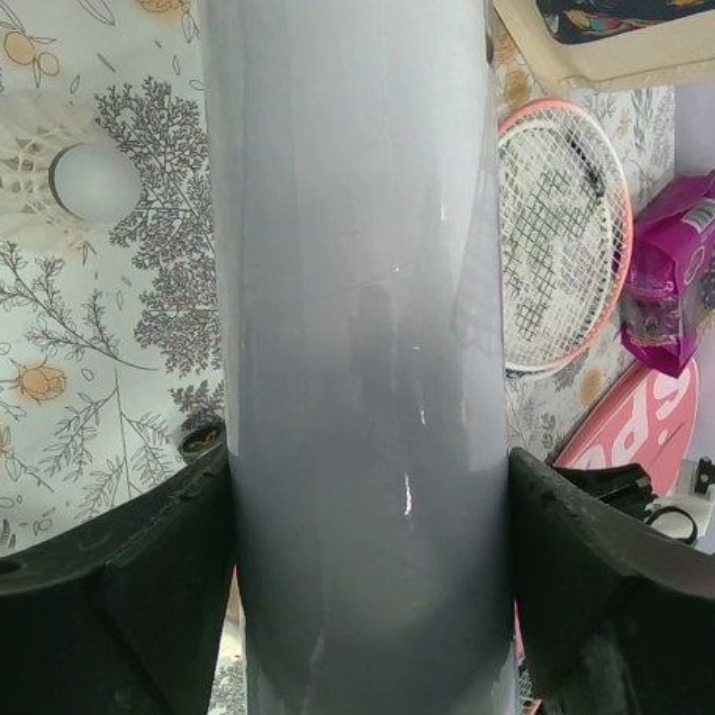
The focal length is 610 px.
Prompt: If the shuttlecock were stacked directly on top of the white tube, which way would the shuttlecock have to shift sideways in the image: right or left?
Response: right

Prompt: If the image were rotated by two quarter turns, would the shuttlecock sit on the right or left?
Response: right

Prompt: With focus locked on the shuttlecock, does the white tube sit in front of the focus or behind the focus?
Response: in front of the focus

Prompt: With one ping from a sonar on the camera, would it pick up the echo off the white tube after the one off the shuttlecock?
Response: no

